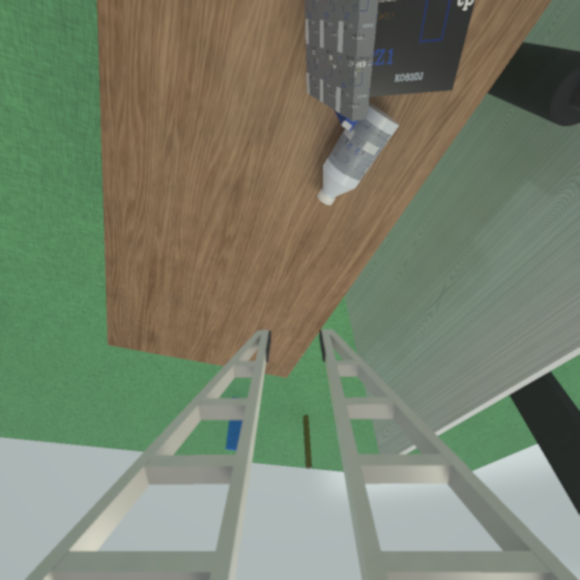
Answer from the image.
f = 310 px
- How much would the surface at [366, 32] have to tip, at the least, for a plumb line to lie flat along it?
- 76°
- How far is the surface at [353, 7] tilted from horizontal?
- 75°
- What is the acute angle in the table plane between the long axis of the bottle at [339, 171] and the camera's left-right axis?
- 62°
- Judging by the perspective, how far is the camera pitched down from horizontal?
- 47°
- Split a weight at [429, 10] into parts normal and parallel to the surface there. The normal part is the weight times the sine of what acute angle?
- 90°
